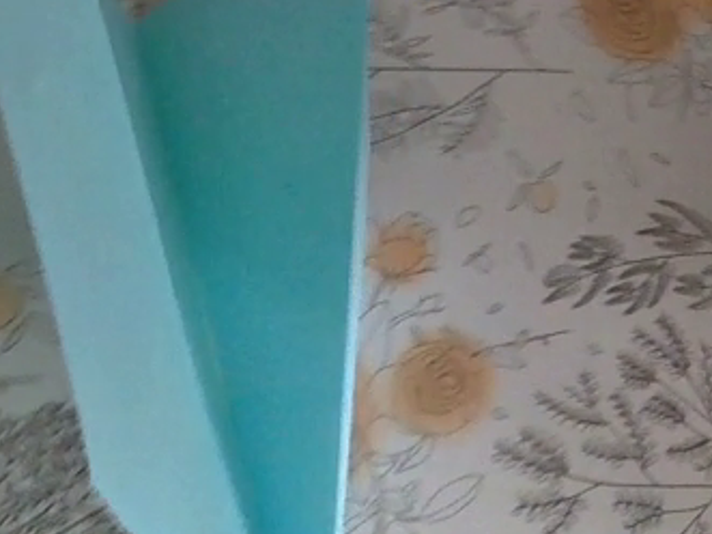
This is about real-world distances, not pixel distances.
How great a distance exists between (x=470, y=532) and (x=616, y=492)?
0.165 feet

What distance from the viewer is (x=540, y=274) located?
0.246 meters

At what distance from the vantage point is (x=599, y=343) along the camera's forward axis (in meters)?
0.250

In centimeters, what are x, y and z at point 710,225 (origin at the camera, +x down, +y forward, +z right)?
(-1.4, 27.1, 11.7)

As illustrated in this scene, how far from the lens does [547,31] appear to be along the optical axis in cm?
25.8

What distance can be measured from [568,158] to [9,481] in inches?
6.97

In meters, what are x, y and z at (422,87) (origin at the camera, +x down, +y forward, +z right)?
(-0.051, 0.240, 0.019)

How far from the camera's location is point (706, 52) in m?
0.279

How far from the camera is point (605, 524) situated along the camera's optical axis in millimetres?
244

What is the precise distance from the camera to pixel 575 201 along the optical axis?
0.254 m

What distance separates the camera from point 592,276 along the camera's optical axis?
0.829 ft

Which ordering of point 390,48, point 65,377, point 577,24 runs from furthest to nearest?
point 577,24, point 390,48, point 65,377

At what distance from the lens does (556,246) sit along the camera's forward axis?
24.9 centimetres

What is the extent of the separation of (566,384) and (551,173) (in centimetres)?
6.3

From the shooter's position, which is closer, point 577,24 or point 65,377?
point 65,377

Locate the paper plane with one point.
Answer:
[220, 321]

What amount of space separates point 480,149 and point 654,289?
73 mm

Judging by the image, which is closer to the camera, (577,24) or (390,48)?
(390,48)
